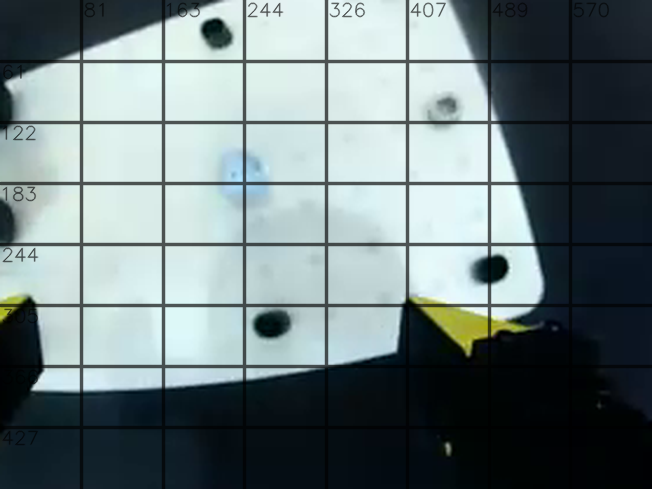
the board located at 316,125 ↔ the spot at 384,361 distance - 9.3 cm
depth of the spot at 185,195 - 19.1 cm
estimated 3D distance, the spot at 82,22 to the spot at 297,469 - 23.3 cm
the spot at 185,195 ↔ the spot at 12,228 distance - 9.1 cm
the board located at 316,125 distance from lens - 18.6 cm
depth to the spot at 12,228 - 19.9 cm
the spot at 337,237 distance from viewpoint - 18.2 cm
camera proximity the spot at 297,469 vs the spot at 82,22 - the spot at 297,469
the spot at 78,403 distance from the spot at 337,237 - 13.5 cm
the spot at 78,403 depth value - 19.4 cm
